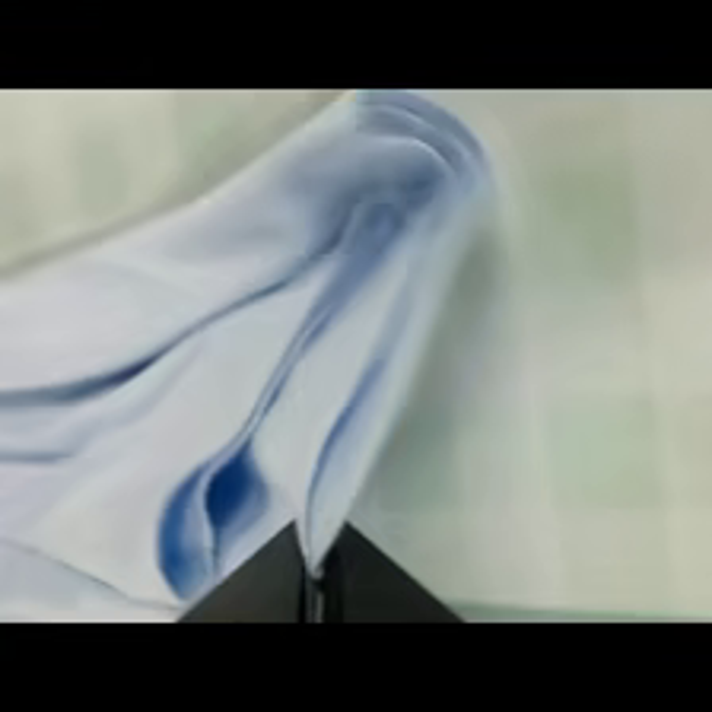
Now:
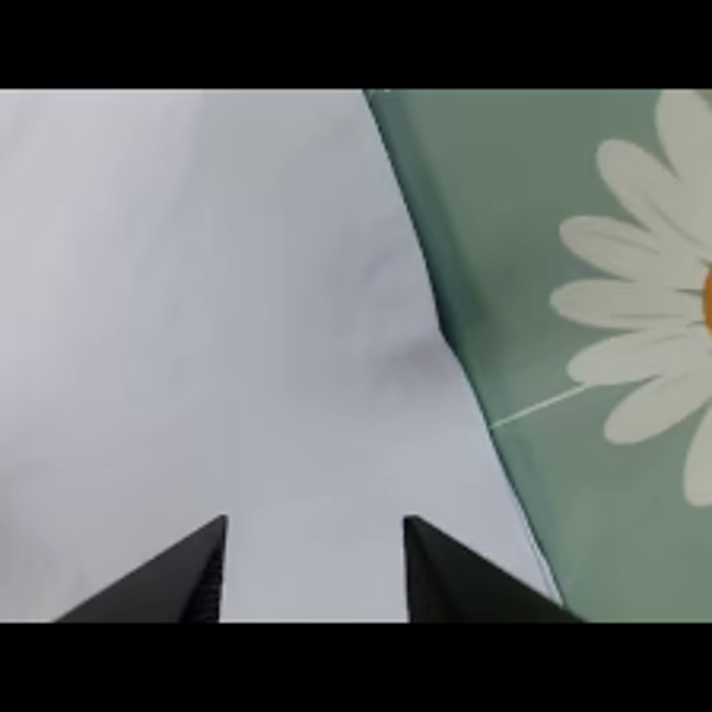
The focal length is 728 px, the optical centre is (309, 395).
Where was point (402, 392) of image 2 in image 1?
out of view
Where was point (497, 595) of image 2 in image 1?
on the gripper
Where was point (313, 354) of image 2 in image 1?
out of view
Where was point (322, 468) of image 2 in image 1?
out of view
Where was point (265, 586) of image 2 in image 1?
out of view
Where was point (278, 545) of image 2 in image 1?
out of view
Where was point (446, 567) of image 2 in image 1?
on the gripper
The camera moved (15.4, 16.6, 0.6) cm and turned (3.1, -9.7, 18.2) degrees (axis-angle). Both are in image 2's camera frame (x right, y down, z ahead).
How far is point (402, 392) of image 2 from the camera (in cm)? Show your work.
Same point in image 1: out of view, so can't triangulate
Depth by eye ≈ 27.6 cm
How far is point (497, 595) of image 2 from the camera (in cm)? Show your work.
Same point in image 1: it moves with the camera, so can't triangulate
Depth by eye ≈ 14.2 cm
